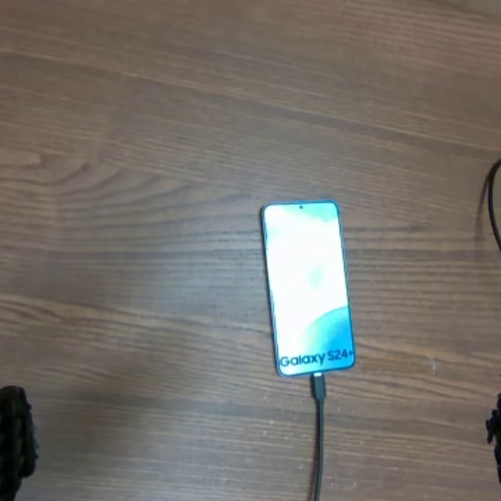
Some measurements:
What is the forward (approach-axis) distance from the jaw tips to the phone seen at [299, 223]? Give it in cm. 31.9 centimetres.
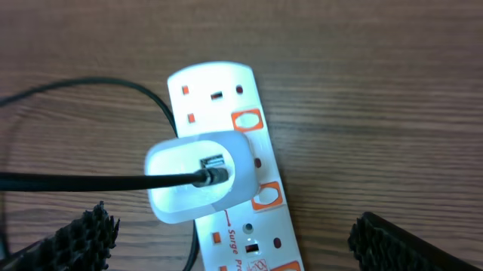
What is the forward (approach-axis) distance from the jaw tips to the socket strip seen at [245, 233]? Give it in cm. 5.0 centimetres.
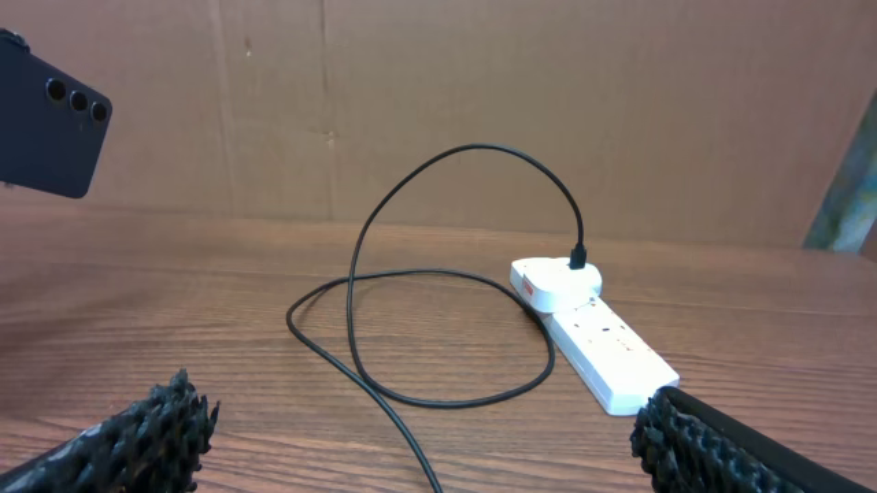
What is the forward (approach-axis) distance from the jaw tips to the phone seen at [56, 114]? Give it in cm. 20.8 centimetres.
